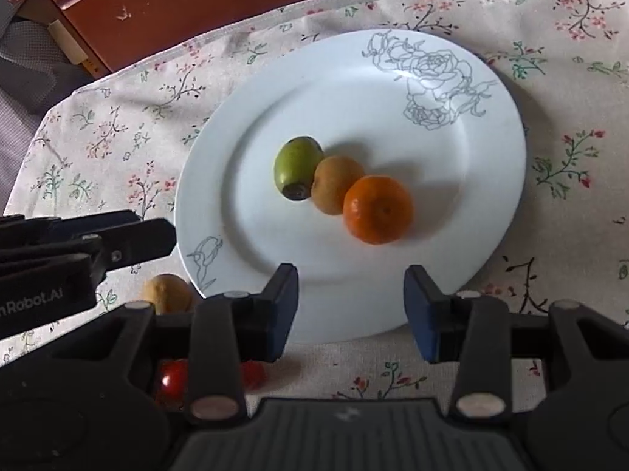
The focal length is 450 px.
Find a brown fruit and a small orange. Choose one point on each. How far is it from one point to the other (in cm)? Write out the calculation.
Brown fruit: at (338, 172), depth ≈ 22.1 cm
Small orange: at (378, 208), depth ≈ 20.1 cm
Gap in the image plane ≈ 2.4 cm
Depth gap = 22.1 - 20.1 = 2.0 cm
Distance = √(gap in the image plane² + depth gap²) = √(2.4² + 2.0²) = 3.1 cm
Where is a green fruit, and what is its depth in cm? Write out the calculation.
Position in the image: (297, 161)
Edges: (285, 196), (306, 136)
Size in pixels = √((306 - 285)² + (196 - 136)²) = 64 px
True size ≈ 3.4 cm
Distance = focal length · true size / size in pixels = 450 · 3.4 / 64 = 23.9 cm
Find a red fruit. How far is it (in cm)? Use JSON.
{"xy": [253, 377], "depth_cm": 19.3}
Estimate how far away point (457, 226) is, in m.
0.21
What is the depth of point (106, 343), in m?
0.07
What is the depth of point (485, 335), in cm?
7.7
